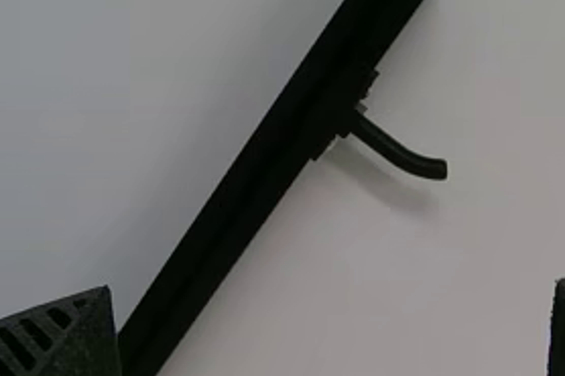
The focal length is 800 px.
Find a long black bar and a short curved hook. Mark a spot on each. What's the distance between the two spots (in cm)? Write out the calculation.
Long black bar: pixel (248, 194), depth: about 53.5 cm
Short curved hook: pixel (399, 155), depth: about 53.3 cm
Offset in the image plane: about 10.4 cm
Depth offset = 53.5 - 53.3 = 0.2 cm
Total distance = sqrt(offset in the image plane^2 + depth offset^2) = sqrt(10.4^2 + 0.2^2) = 10.4 cm
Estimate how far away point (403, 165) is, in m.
0.536
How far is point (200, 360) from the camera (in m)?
0.627
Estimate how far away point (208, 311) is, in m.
0.613
